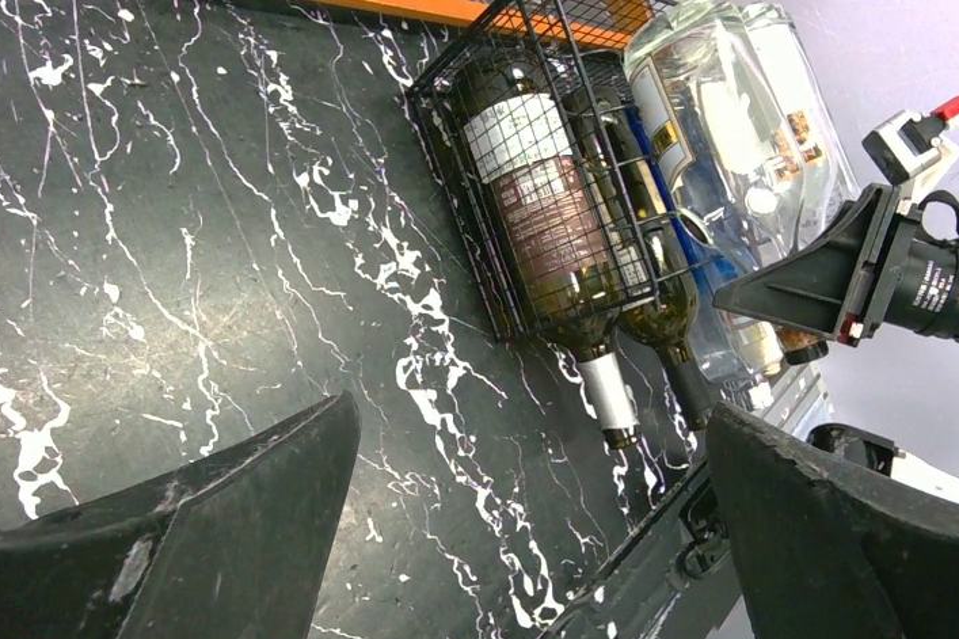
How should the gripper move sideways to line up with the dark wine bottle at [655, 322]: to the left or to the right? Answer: right
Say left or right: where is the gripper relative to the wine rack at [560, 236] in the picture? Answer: left
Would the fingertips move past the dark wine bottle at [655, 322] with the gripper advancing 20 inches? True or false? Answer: true
